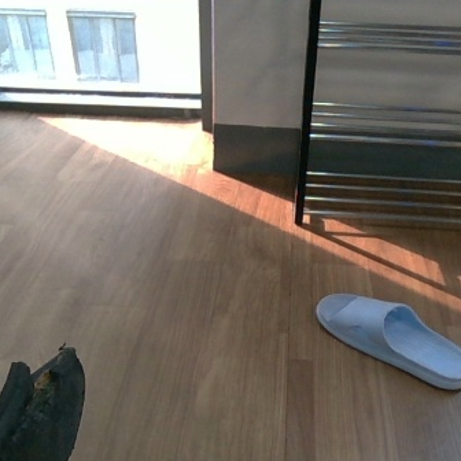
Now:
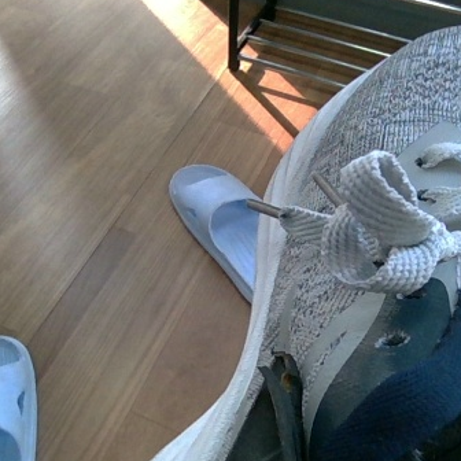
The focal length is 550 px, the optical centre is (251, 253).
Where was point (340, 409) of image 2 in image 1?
on the gripper
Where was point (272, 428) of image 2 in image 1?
on the gripper
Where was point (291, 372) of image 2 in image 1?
on the gripper
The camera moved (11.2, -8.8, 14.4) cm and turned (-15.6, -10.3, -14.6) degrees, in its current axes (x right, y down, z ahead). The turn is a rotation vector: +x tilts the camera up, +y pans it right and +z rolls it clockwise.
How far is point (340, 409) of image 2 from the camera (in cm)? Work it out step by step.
Match in image 1: it moves with the camera, so can't triangulate
Depth ~ 7.7 cm
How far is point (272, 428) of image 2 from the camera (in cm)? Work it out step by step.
Match in image 1: it moves with the camera, so can't triangulate
Depth ~ 7.5 cm
